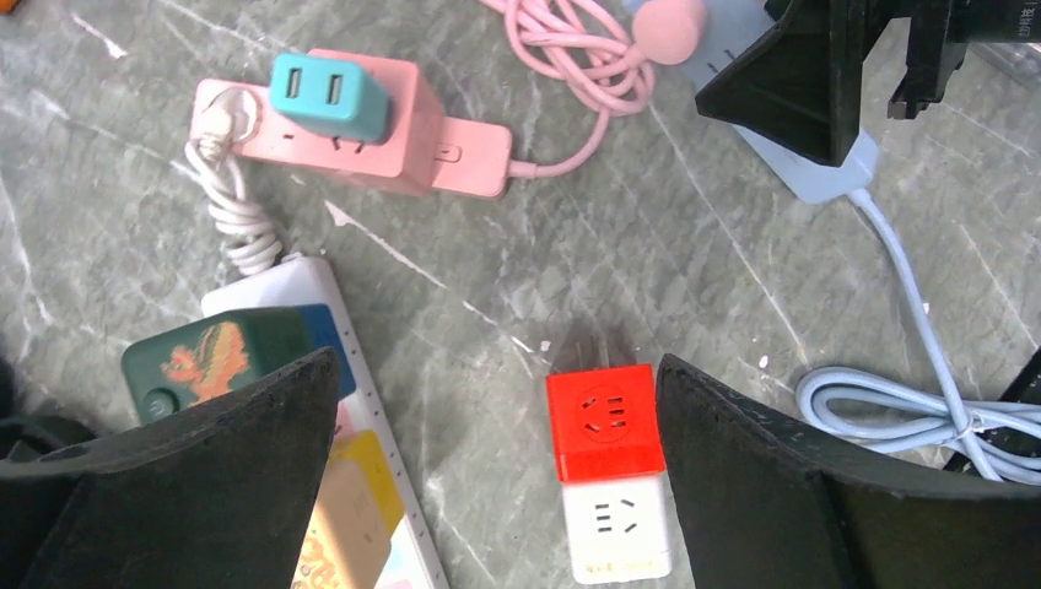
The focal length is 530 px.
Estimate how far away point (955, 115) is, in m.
0.335
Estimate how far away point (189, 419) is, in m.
0.093
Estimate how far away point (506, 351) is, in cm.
35.4
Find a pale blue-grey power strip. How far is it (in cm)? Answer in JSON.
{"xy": [818, 183], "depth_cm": 32.2}
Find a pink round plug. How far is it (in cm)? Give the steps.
Pixel: (670, 39)
Endpoints: (632, 32), (702, 32)
Apparent span = 702 - 632 = 70 px
Actual span: about 3.6 cm
Distance from the camera = focal length * actual span / apparent span = 530 * 3.6 / 70 = 27.3 cm
